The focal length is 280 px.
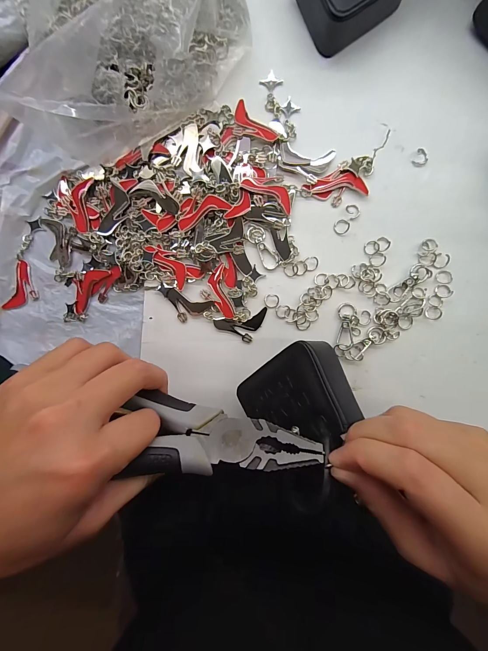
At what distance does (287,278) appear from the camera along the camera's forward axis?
0.802ft

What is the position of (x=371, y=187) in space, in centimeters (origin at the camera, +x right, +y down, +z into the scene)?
(10.7, -11.5, 23.9)

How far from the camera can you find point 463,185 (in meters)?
0.235

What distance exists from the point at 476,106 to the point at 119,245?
12.52 inches

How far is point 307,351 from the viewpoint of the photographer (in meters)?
0.182

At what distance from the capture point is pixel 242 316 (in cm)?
24.5

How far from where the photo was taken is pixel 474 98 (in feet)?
0.768

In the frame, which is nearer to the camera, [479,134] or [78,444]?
[78,444]

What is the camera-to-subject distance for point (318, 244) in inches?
9.56

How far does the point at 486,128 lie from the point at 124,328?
0.347 metres

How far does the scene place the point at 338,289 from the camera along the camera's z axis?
243 mm

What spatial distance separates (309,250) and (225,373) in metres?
0.127

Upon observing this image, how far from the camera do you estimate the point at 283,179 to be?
0.238 m

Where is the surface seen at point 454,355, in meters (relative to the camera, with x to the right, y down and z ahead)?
(0.179, 0.026, 0.243)

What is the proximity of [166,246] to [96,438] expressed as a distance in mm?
162

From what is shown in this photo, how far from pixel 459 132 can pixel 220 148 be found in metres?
0.196

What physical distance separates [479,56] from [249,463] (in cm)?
35.6

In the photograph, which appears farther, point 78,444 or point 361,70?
point 361,70

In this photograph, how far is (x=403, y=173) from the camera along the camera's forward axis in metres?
0.238

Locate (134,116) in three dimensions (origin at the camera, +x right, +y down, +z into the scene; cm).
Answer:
(-8.9, -17.0, 23.2)

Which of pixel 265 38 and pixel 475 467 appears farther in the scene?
pixel 265 38
